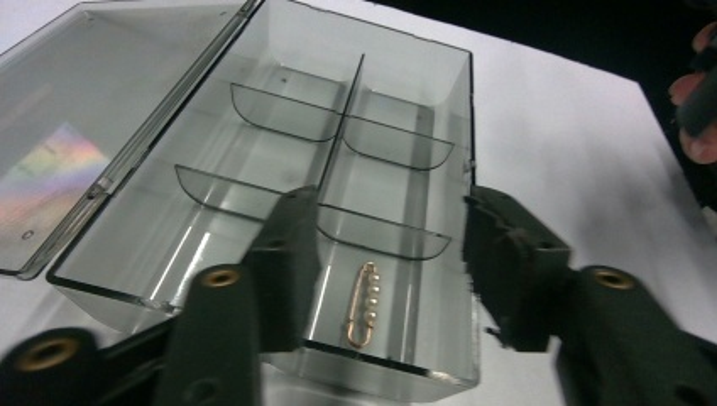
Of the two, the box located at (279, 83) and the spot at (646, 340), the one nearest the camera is the spot at (646, 340).
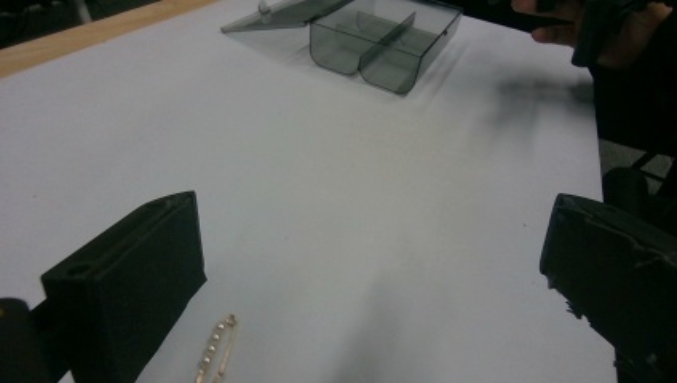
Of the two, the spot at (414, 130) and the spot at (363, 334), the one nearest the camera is the spot at (363, 334).
